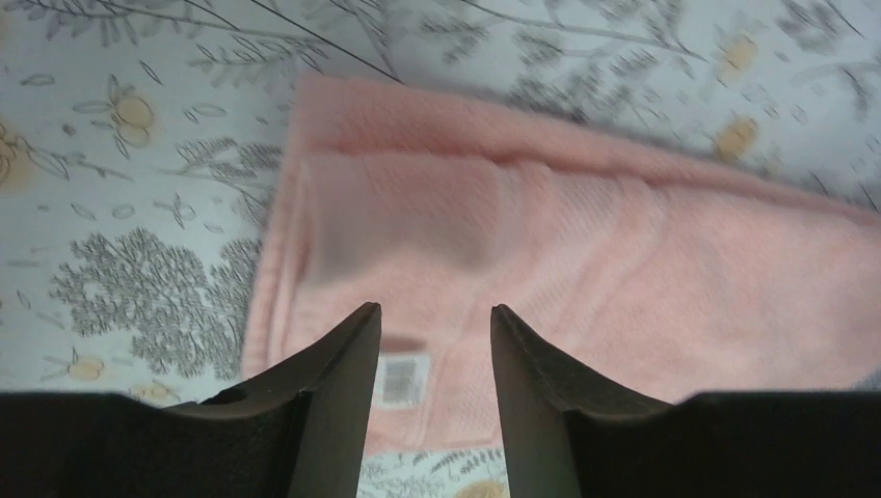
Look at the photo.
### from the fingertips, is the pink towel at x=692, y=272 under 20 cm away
Yes.

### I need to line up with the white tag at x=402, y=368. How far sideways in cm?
Left 1.5 cm.

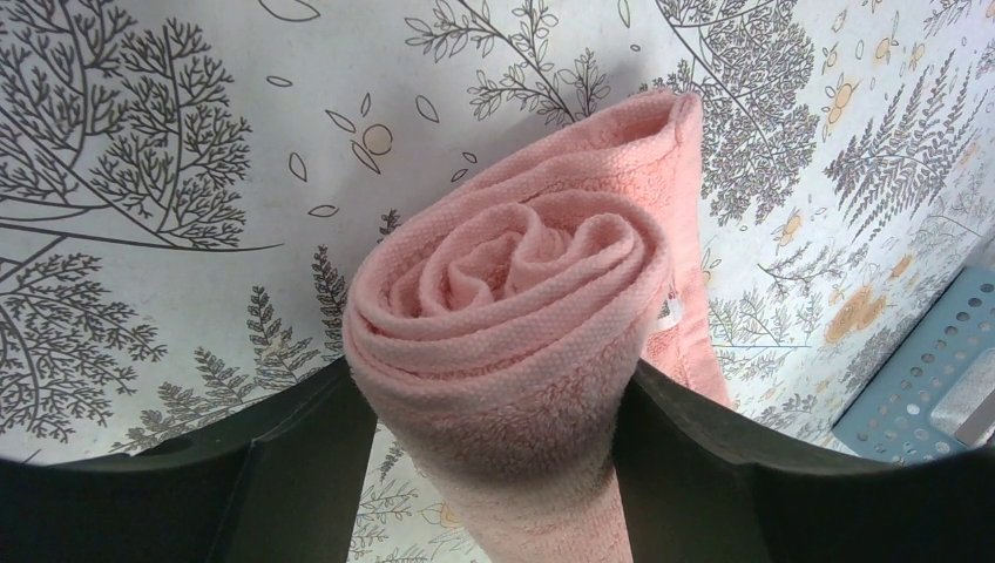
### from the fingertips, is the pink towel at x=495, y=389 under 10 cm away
Yes.

